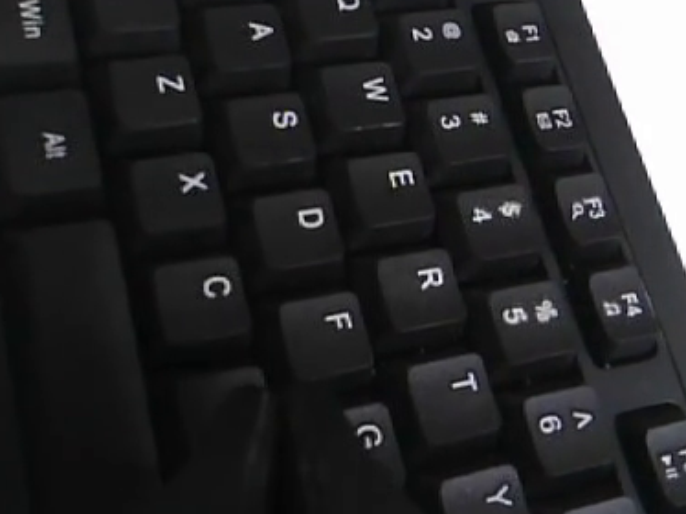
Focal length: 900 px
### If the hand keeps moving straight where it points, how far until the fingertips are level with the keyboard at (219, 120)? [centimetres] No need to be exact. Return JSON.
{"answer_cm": 6}

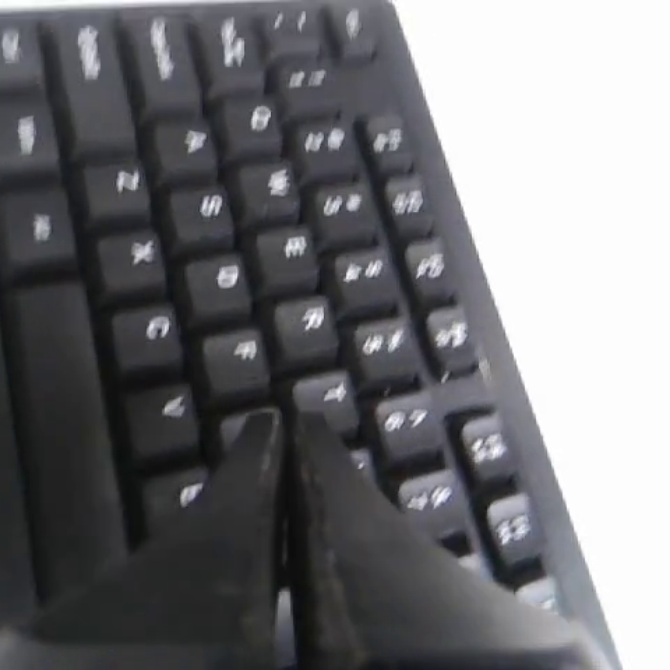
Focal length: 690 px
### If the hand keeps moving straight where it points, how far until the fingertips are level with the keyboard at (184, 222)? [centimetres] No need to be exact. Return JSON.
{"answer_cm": 6}

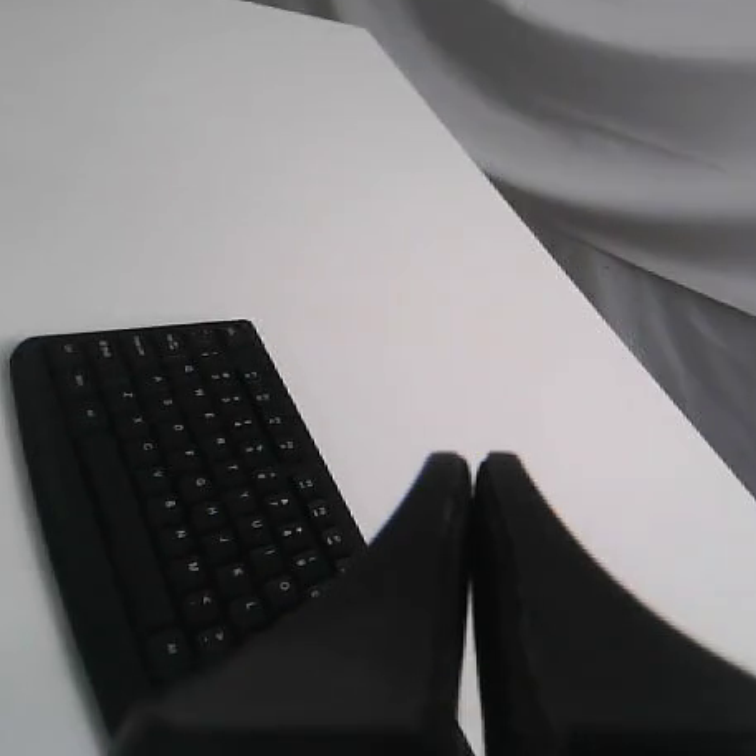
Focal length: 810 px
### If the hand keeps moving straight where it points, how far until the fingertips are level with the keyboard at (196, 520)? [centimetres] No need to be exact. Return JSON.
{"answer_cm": 26}

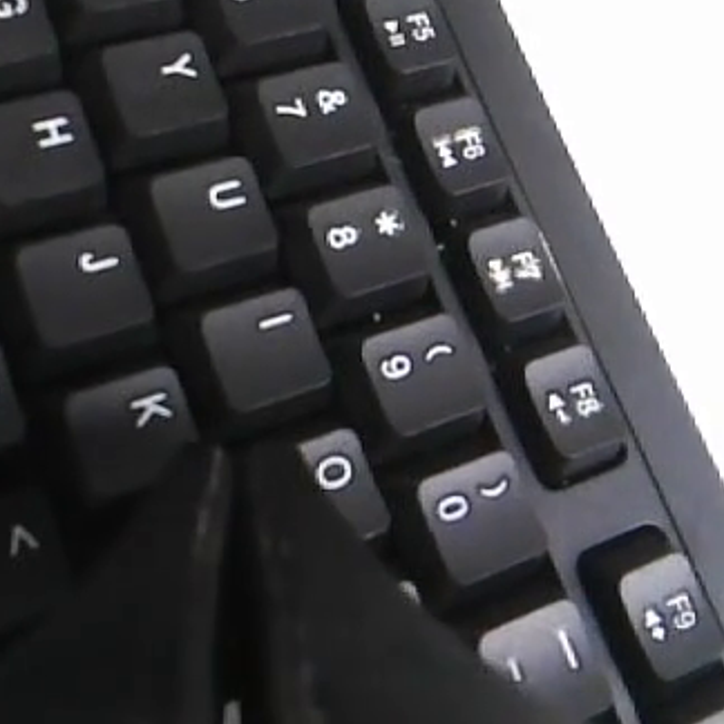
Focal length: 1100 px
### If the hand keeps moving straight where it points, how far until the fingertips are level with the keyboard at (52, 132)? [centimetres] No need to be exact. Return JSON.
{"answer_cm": 4}

